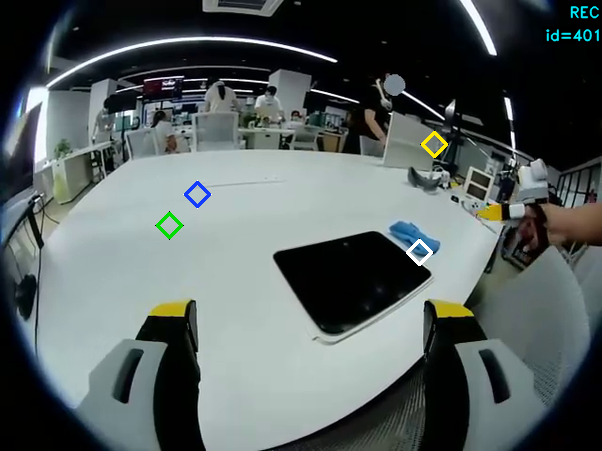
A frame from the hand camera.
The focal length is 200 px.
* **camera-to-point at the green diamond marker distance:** 0.329 metres.
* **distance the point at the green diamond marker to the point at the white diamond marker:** 0.508 metres.
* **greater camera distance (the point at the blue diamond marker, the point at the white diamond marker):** The point at the blue diamond marker.
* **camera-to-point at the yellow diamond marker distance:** 1.371 metres.
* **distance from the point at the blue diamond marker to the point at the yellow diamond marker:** 1.760 metres.
